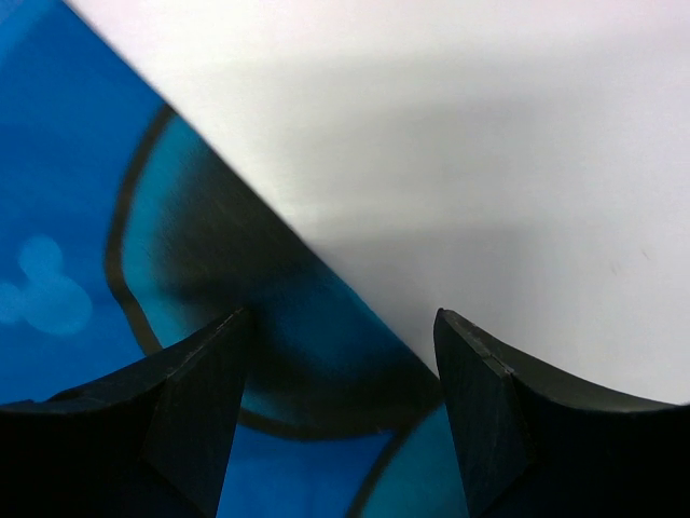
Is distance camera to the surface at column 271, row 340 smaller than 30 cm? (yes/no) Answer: yes
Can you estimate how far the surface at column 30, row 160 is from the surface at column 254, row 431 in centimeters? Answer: roughly 12.2 cm
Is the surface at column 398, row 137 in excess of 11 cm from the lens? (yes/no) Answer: yes
